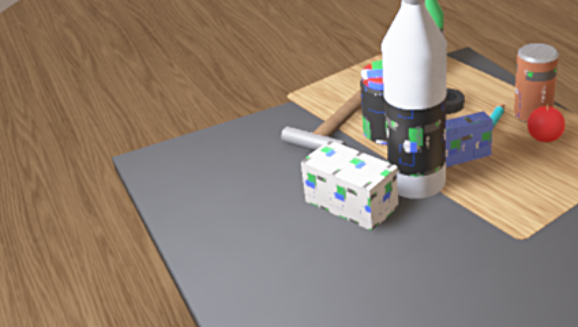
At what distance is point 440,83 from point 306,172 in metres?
0.236

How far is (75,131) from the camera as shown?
2.848m

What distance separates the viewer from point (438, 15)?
1.343m

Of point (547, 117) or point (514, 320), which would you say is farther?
point (547, 117)

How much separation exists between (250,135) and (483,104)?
413mm

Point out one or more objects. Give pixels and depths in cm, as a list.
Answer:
- box [468, 138]: 116.7 cm
- bottle [416, 97]: 103.2 cm
- can [535, 79]: 121.1 cm

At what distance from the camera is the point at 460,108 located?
1315mm

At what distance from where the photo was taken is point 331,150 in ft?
3.704

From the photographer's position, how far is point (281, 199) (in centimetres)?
116.8

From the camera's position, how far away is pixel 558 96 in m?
2.704

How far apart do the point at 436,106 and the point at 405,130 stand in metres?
0.055

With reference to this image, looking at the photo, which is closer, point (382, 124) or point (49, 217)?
point (382, 124)

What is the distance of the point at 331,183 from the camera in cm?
109.0

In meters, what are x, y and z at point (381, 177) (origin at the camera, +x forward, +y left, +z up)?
(1.059, -0.128, -0.020)

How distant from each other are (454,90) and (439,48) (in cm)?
34.9

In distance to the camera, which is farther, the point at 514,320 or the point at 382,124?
the point at 382,124

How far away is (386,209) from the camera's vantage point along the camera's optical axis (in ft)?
3.589

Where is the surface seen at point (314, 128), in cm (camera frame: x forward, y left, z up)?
(132.5, -4.4, 6.0)
